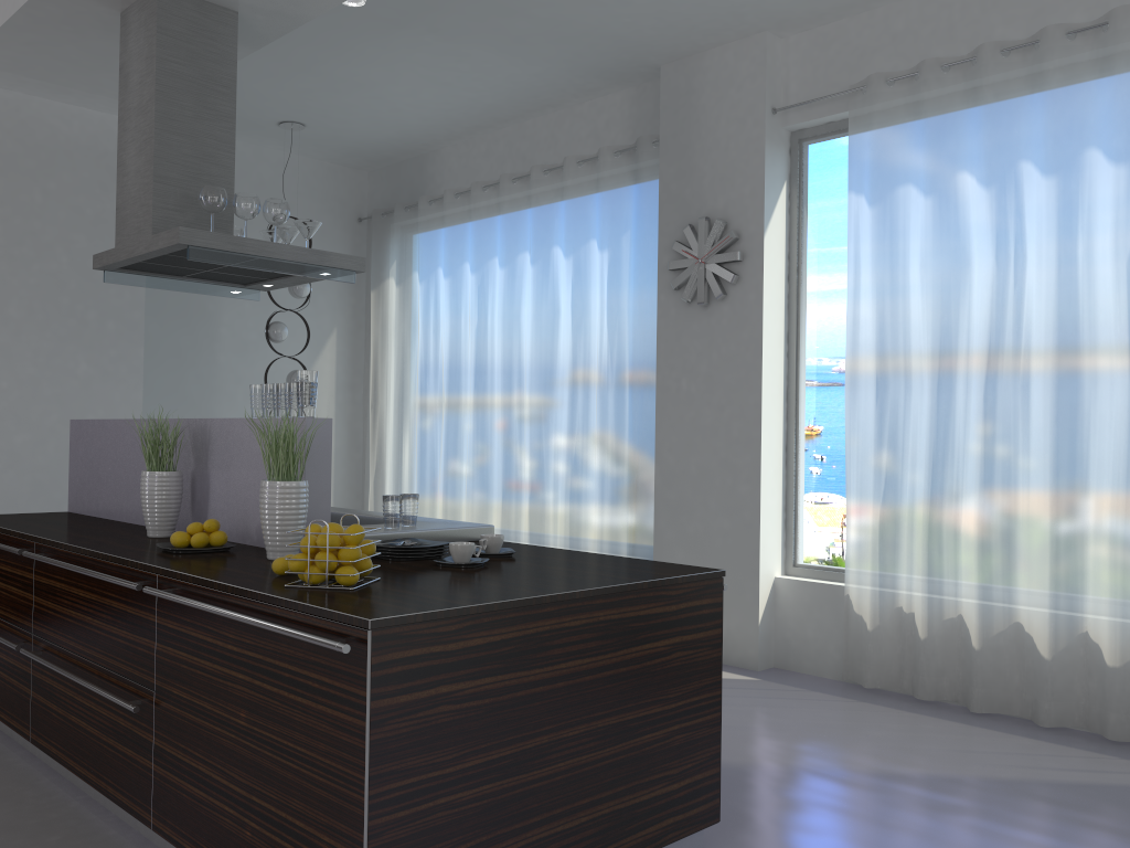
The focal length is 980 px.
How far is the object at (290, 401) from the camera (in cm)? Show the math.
Opposite edges: (292, 381), (292, 417)
Real span: about 12.4 cm
Span in the image = 417 - 381 = 36 px
Distance = focal length * real span / span in the image = 980 * 12.4 / 36 = 337.6 cm
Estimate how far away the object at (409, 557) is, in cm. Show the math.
Opposite edges: (375, 555), (448, 554)
Real span: about 23.7 cm
Span in the image = sqrt((448 - 375)^2 + (555 - 554)^2) = 73 px
Distance = focal length * real span / span in the image = 980 * 23.7 / 73 = 318.2 cm
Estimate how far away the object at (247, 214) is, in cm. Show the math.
Opposite edges: (245, 195), (245, 237)
Real span: about 18.9 cm
Span in the image = 237 - 195 = 42 px
Distance = focal length * real span / span in the image = 980 * 18.9 / 42 = 441.0 cm
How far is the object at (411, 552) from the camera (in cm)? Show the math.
Opposite edges: (376, 552), (446, 551)
Real span: about 22.6 cm
Span in the image = sqrt((446 - 376)^2 + (552 - 551)^2) = 70 px
Distance = focal length * real span / span in the image = 980 * 22.6 / 70 = 316.4 cm
